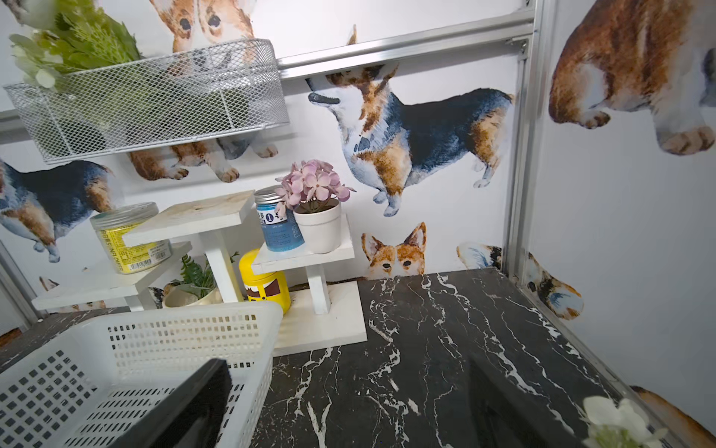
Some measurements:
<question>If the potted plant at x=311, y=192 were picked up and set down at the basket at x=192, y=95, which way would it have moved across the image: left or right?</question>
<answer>Left</answer>
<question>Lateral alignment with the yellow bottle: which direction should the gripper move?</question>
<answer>Left</answer>
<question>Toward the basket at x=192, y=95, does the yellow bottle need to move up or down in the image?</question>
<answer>Up</answer>
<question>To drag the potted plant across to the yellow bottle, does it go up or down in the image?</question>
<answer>Down</answer>
